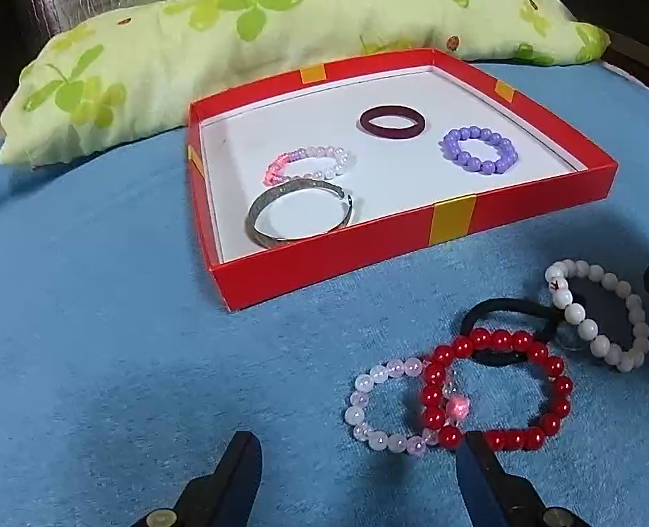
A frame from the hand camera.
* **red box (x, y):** 424,233
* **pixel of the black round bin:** not in frame
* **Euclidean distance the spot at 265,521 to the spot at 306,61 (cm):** 42.3
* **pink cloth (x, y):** not in view
